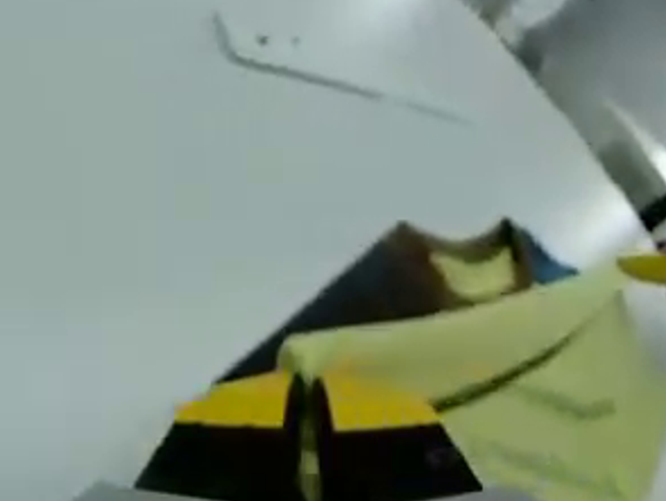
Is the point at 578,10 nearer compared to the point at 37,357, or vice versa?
the point at 37,357

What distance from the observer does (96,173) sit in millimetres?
171

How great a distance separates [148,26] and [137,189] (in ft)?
0.41

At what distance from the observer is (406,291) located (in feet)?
0.76

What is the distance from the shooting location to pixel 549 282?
1.081 ft

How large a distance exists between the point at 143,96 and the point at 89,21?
6.3cm

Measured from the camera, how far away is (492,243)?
0.31 meters

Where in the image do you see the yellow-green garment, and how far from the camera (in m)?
(556, 400), 0.233 m

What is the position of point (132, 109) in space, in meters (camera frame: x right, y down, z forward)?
(-0.092, -0.063, 0.201)

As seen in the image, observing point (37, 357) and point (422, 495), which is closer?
point (422, 495)

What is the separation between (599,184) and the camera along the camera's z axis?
675 millimetres

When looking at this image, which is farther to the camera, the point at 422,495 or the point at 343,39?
the point at 343,39

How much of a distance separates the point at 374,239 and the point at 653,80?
15.837 ft

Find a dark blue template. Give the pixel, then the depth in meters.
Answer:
(356, 286), 0.216 meters

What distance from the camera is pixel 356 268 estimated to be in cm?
22.5

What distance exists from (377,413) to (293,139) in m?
0.19

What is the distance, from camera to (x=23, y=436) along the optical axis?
0.11m

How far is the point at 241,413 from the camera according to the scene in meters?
0.10

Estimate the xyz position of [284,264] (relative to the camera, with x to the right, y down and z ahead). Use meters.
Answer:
(-0.021, 0.006, 0.206)
